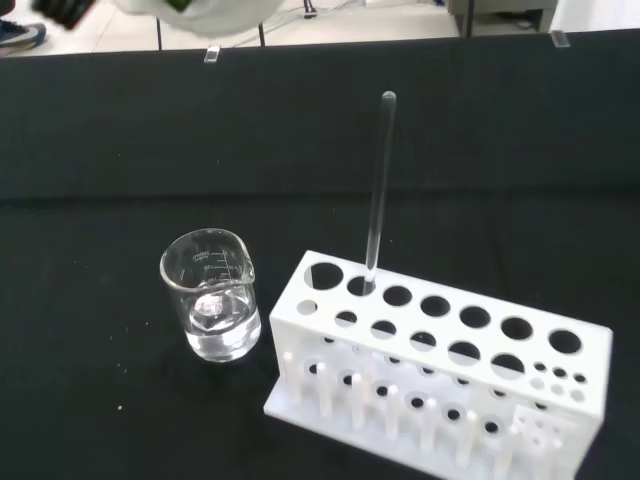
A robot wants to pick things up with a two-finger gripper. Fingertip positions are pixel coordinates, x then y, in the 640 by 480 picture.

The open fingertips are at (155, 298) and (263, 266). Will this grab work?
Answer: Yes

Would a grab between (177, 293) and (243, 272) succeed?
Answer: No

